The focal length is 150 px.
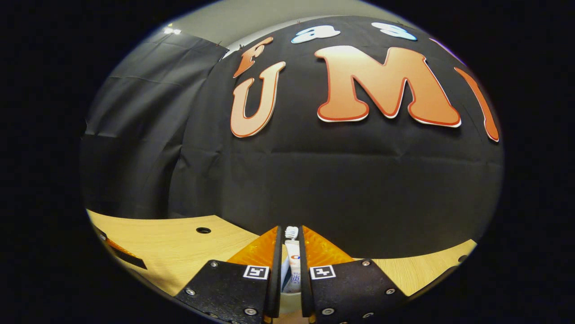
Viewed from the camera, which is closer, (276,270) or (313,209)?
(276,270)

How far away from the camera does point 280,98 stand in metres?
0.388

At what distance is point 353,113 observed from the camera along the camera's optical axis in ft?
0.898

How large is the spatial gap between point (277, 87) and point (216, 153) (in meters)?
0.413

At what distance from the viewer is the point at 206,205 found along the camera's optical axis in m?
0.596

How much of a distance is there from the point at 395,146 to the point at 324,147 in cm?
16.0

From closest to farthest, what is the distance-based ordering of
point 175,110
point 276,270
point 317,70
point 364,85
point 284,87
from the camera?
point 276,270, point 364,85, point 317,70, point 284,87, point 175,110

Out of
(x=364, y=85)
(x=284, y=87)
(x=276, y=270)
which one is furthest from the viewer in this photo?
(x=284, y=87)

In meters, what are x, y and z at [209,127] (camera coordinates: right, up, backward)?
(-0.412, 0.227, -0.630)

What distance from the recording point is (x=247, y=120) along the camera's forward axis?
47.0 cm

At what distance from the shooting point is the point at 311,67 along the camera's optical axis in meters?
0.325

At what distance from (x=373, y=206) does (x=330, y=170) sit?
0.134 metres

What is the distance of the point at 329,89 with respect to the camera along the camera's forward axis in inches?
11.87

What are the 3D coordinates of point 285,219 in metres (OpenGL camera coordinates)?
(-0.012, -0.167, -0.377)

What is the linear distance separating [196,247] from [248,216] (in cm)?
22.4

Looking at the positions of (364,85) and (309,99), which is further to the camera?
(309,99)

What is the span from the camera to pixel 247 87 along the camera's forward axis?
1.607ft

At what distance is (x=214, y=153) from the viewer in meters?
0.595

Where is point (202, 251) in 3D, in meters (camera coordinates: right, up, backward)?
(-0.226, -0.251, -0.260)

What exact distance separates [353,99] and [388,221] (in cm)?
31.6

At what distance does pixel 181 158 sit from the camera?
2.135 ft

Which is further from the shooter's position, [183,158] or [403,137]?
[183,158]

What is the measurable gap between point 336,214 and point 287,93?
390 mm
